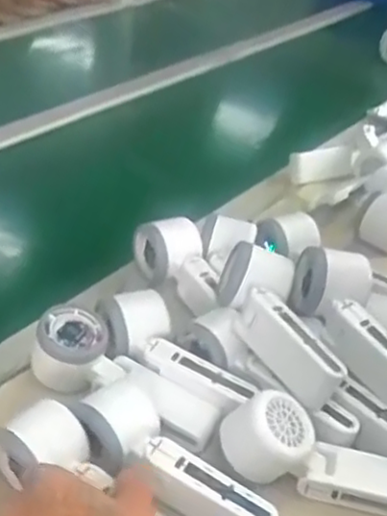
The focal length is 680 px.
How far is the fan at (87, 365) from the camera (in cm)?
55.6
